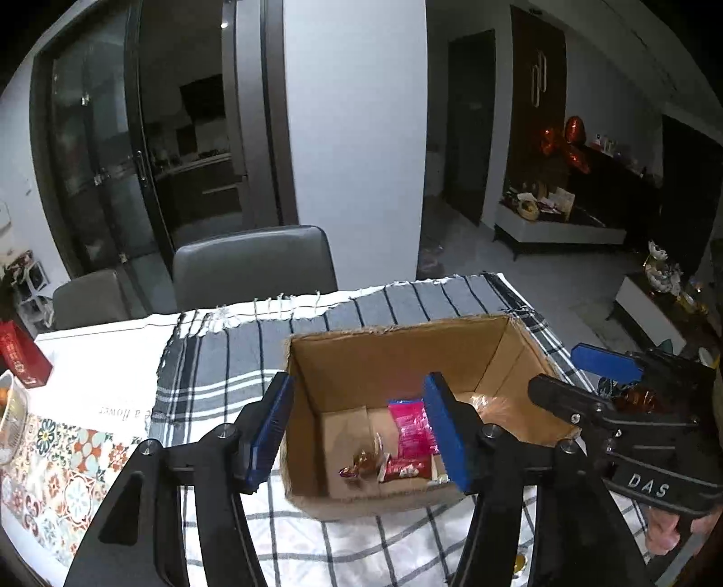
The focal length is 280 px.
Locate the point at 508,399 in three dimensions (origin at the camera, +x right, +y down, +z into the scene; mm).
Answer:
(173, 106, 273)

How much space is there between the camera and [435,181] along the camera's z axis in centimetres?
310.2

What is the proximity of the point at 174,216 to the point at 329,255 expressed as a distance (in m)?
3.159

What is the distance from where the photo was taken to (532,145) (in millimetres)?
1734

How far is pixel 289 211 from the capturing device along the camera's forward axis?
3.890 feet

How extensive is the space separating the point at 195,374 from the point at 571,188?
3.056 metres

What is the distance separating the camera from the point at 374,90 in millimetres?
888

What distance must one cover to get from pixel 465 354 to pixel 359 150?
3.477ft

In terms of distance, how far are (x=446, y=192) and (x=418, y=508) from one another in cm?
347.2

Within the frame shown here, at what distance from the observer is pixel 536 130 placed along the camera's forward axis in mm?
1633

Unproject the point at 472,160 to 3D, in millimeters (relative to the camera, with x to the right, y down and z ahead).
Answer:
(1182, -1510, 2410)

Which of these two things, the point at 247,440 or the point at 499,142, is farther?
the point at 499,142

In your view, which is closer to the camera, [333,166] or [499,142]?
[333,166]

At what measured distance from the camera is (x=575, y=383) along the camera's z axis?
0.346 meters

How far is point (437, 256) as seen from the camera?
1664 millimetres

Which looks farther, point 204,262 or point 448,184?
point 448,184

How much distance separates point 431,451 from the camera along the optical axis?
27.9 centimetres
